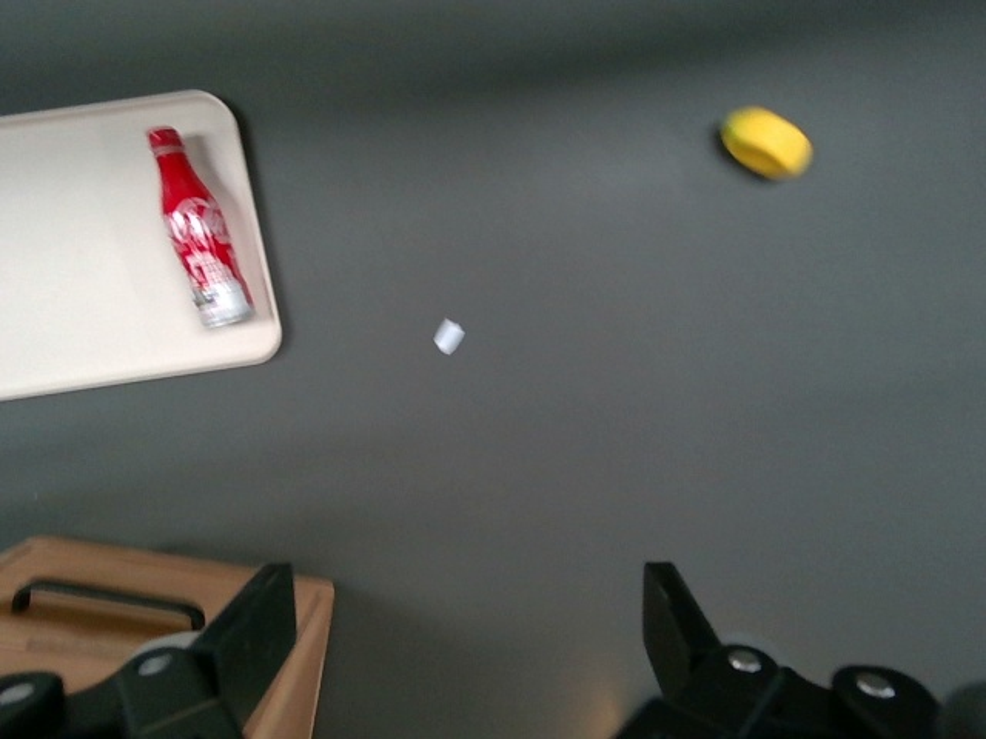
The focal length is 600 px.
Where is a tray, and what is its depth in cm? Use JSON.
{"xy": [97, 311], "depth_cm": 61.3}
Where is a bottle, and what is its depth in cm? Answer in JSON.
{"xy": [193, 216], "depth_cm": 56.0}
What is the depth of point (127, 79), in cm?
57.5
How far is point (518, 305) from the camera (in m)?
0.635
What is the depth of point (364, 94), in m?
0.589
